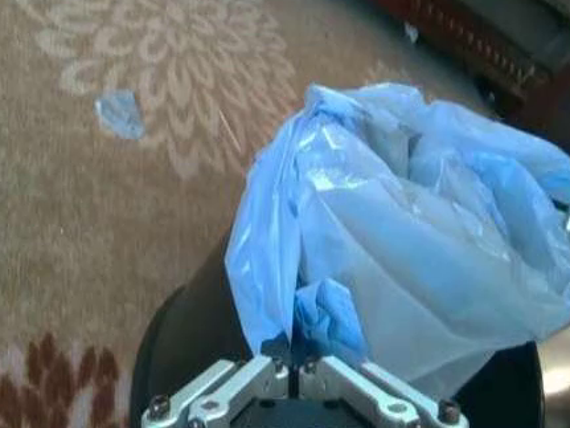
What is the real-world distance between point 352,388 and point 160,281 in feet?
1.157

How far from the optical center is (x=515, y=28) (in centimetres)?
108.4

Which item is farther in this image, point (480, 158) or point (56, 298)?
point (56, 298)

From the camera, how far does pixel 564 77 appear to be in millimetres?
649

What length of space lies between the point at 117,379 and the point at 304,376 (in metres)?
0.289

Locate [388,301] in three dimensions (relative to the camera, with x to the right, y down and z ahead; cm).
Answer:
(5.1, 3.3, 21.9)

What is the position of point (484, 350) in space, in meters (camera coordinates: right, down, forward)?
(0.109, 0.056, 0.241)

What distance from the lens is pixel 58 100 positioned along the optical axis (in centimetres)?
47.0

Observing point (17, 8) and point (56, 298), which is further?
point (17, 8)

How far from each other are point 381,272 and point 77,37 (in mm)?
465

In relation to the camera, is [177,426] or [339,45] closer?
[177,426]

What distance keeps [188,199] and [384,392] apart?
1.378 feet

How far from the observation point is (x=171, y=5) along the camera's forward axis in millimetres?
645

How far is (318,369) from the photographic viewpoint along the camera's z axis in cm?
16.4

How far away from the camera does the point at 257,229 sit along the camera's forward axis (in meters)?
0.228

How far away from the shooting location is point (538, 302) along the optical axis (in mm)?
252

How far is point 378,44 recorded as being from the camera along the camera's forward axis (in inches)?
40.67

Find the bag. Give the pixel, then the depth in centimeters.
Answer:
[407,243], 22.2 centimeters
